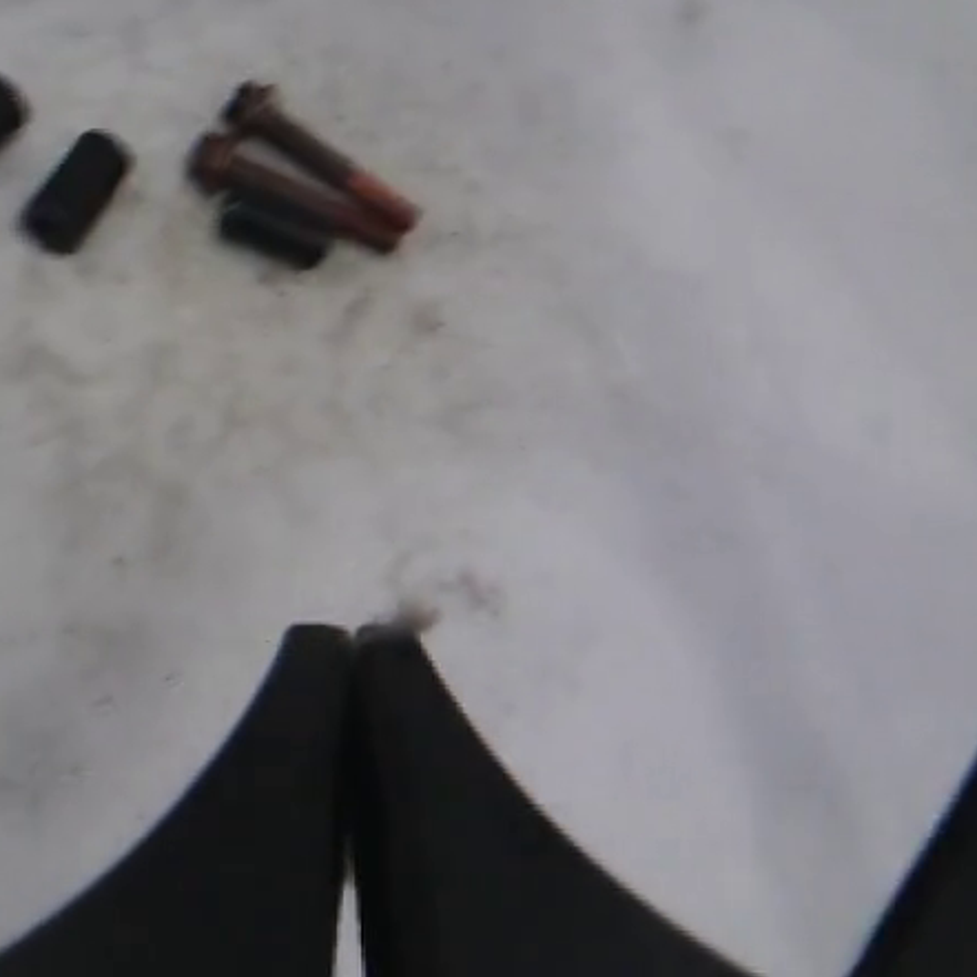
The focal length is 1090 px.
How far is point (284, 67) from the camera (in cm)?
38.3
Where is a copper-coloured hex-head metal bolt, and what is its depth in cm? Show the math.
Position in the image: (253, 109)
Edge pixels: (234, 95), (420, 212)
Size in the image = √((420 − 234)² + (212 − 95)²) = 220 px
Real size ≈ 7.2 cm
Depth = focal length × real size / size in the image = 1090 × 7.2 / 220 = 35.7 cm
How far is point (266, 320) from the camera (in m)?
0.34
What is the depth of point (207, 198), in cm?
34.7
